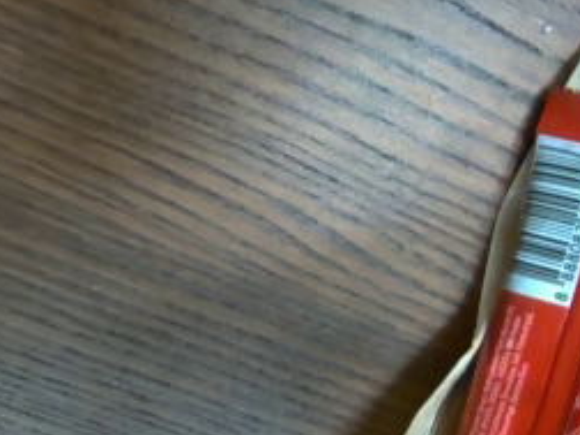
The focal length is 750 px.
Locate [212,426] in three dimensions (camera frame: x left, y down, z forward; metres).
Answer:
(0.018, 0.048, 0.169)

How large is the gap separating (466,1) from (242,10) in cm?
4.6

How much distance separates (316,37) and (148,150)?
0.136ft

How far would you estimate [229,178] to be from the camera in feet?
0.523

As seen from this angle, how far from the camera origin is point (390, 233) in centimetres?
16.6

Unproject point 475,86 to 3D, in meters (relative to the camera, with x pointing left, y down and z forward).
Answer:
(-0.039, -0.027, 0.162)

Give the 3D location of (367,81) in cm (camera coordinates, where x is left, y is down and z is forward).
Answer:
(-1.6, -2.8, 15.9)

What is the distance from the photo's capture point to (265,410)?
16.9 centimetres

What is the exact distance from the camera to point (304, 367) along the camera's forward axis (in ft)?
0.554

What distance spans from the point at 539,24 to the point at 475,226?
0.044 m

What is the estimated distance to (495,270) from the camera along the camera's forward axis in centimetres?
16.6

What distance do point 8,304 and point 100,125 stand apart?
0.145 feet

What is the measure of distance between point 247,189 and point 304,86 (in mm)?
25

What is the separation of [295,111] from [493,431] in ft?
0.257

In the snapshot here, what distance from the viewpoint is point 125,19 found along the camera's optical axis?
5.97 inches

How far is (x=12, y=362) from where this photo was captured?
0.161m

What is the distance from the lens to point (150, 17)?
0.500ft

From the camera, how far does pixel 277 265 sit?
6.46 inches
